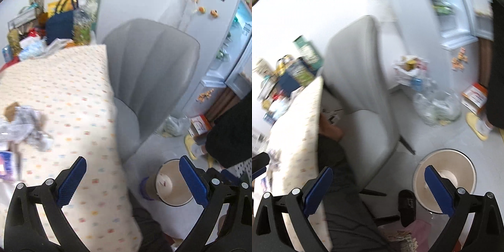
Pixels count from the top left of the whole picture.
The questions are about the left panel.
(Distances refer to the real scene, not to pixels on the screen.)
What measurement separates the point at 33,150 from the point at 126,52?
535 millimetres

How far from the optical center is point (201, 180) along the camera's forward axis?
0.065 metres

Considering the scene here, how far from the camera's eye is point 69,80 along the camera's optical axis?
28.7cm

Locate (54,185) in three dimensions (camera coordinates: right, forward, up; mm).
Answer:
(-50, 64, -41)

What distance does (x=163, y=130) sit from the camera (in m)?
1.032

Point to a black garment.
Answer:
(248,120)

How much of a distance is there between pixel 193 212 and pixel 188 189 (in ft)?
1.639

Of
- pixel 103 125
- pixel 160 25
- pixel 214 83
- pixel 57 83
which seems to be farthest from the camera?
pixel 214 83

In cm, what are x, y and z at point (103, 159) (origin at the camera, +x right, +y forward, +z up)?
(-3.8, 19.2, -5.6)

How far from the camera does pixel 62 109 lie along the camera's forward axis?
0.233 m

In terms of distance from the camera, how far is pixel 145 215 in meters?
0.202

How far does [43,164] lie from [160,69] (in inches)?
18.66

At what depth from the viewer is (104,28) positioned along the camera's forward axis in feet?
2.241

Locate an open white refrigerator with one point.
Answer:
(244,48)

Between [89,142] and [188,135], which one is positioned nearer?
[89,142]

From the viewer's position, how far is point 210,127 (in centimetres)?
109.7

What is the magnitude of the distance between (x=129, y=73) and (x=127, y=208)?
0.547 meters

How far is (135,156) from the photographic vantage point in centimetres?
95.3

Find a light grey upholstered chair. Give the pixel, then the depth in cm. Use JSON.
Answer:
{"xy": [152, 68], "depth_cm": 45.0}

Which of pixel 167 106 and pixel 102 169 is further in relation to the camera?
pixel 167 106
